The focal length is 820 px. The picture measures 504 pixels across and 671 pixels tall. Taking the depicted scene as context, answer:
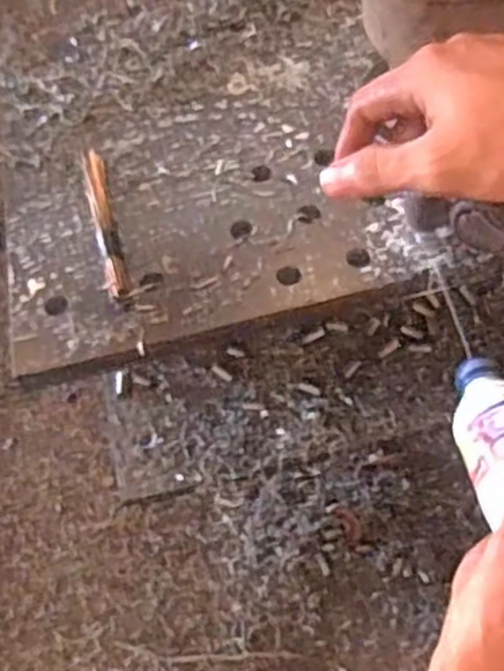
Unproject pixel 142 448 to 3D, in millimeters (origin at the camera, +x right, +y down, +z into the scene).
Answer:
(-146, 152, 1092)

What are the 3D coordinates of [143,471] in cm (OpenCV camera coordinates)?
(-14.2, 18.0, 107.4)

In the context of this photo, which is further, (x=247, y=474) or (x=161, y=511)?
(x=161, y=511)

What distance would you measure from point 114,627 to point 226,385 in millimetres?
518

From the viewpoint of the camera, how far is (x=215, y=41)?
94.7 cm

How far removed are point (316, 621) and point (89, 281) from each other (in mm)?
778

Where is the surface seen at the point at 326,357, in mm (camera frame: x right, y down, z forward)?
(102, 30, 1113)

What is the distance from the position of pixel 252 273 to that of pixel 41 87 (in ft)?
1.191

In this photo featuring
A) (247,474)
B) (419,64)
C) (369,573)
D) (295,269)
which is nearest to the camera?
(419,64)

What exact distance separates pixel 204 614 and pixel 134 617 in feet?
0.390

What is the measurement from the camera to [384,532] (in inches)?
53.57

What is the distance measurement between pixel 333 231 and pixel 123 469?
46.3cm

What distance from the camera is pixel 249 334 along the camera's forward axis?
1147mm

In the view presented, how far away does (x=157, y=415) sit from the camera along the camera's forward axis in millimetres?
1117

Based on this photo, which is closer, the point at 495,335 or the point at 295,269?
the point at 295,269

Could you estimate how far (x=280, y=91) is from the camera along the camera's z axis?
0.916 metres

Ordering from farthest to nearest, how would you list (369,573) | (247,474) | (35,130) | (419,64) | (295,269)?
(369,573), (247,474), (35,130), (295,269), (419,64)

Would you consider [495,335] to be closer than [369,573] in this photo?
Yes

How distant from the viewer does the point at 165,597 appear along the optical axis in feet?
4.529

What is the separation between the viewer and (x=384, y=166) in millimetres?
365

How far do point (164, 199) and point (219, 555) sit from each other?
0.749m

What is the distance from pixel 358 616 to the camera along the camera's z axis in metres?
1.323

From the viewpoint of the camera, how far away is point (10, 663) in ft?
4.393
